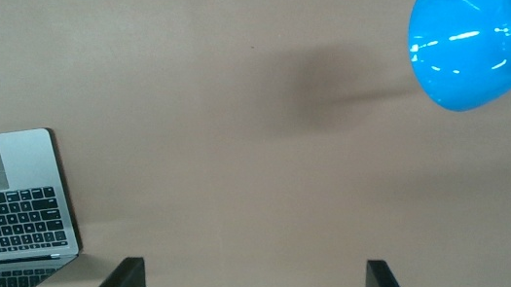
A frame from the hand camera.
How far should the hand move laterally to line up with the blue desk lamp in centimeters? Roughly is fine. Relative to the jaws, the side-to-side position of the blue desk lamp is 16 centimetres to the right.
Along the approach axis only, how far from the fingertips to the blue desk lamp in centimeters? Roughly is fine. The forward distance from the fingertips along the gripper's pointing direction to the blue desk lamp is 12 centimetres.
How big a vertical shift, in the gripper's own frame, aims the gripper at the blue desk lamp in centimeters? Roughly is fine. Aligning the fingers with the blue desk lamp, as seen in the wrist camera, takes a vertical move of 12 centimetres up.
